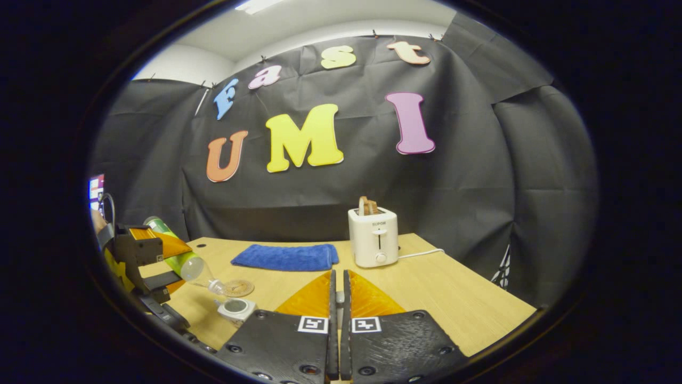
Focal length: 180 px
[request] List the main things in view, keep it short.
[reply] toaster with bread, blue cloth, table, black curtain, colorful letters, grippers, clear container
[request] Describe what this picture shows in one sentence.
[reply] A fisheye view over a gripper's jaws shows a wooden table with a white toaster, a blue cloth and a second gripper by a clear container, in front of a black curtain with colorful letters.
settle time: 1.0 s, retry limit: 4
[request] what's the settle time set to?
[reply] 1.0 s
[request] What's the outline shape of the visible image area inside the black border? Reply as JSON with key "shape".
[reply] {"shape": "oval"}
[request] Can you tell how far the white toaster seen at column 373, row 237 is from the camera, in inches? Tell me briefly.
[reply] 17.8 inches, roughly.
